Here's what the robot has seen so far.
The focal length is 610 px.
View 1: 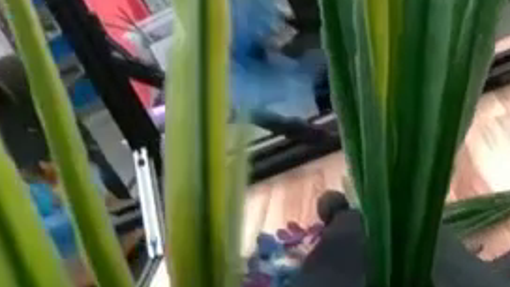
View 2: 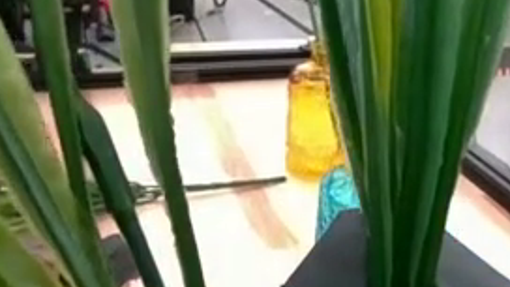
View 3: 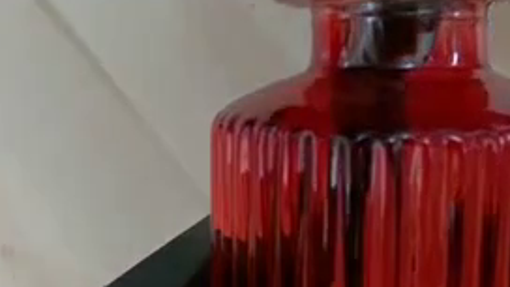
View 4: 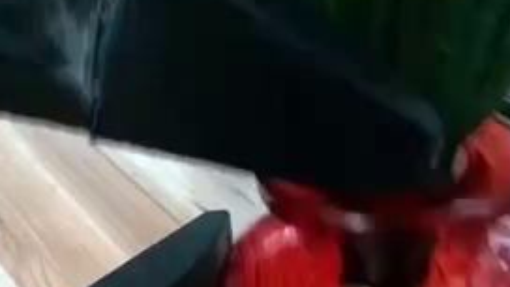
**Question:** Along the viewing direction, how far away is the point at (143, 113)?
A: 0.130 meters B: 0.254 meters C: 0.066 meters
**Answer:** C: 0.066 meters

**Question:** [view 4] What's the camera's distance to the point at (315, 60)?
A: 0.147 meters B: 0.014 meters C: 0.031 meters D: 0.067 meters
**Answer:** D: 0.067 meters

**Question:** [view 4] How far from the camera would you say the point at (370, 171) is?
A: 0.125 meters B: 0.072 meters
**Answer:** B: 0.072 meters

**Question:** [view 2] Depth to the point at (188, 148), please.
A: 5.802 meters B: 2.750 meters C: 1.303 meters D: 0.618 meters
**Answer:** D: 0.618 meters

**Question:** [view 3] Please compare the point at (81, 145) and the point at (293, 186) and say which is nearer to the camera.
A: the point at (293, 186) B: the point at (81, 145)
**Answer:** A: the point at (293, 186)

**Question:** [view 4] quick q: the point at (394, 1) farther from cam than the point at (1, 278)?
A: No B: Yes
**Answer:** A: No

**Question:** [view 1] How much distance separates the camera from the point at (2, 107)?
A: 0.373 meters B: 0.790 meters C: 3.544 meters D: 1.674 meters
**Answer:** D: 1.674 meters

